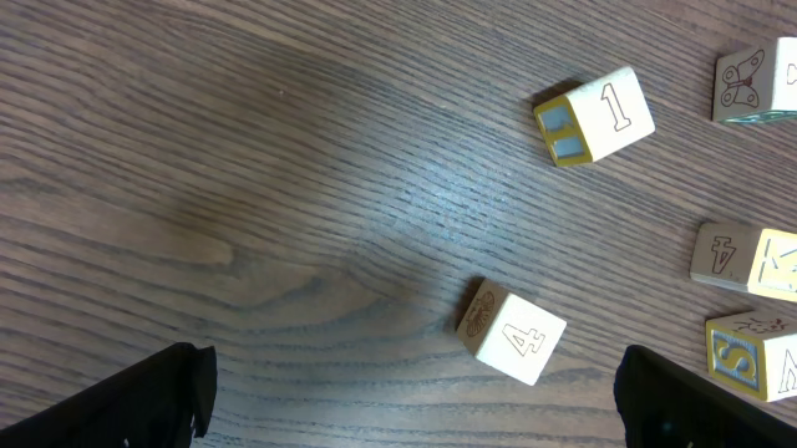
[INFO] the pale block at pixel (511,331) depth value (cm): 16.3
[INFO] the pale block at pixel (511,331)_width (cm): 3.8
